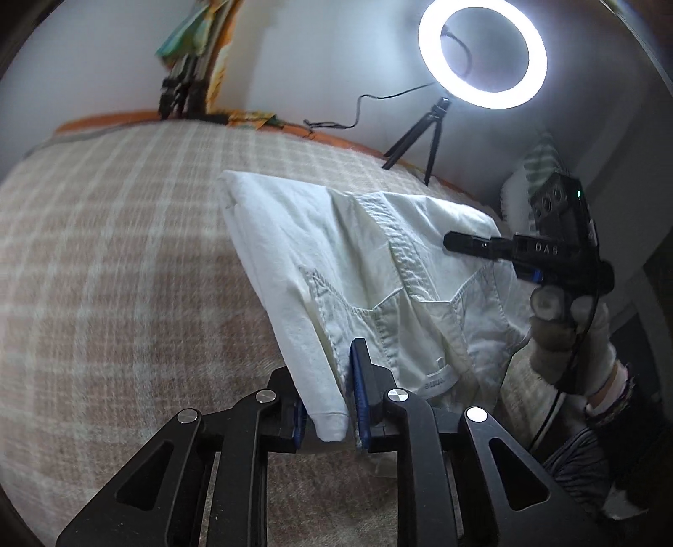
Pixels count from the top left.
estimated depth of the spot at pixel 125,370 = 12.1 cm
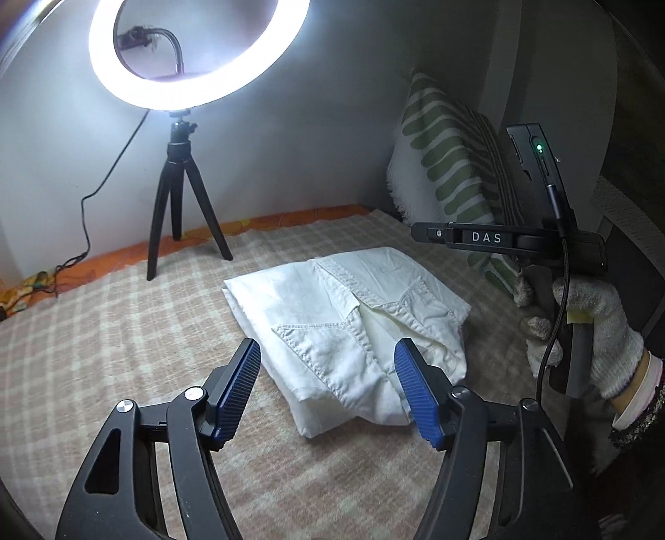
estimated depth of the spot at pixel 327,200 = 59.1 cm
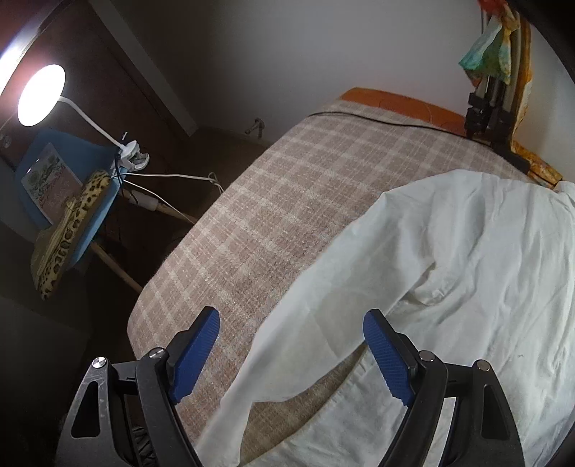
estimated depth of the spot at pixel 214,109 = 91.8 cm
